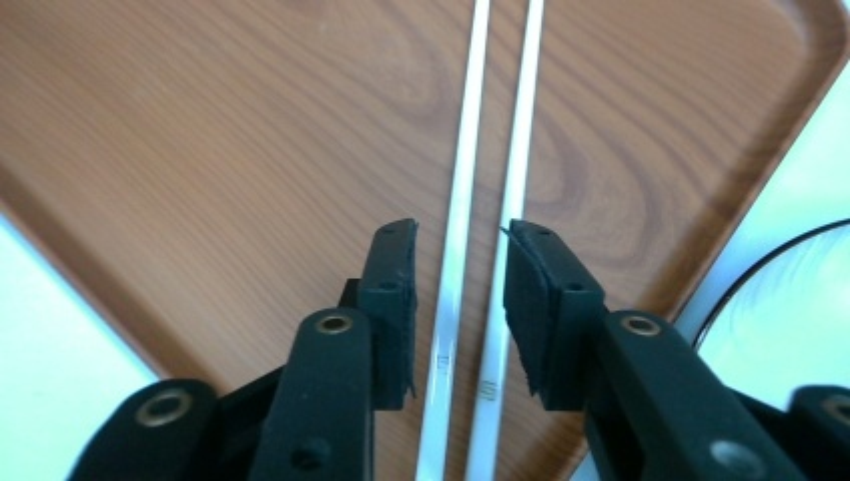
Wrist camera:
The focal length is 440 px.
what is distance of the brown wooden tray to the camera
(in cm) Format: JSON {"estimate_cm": 15}
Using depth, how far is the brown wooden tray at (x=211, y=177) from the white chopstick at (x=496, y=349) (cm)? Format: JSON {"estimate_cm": 11}
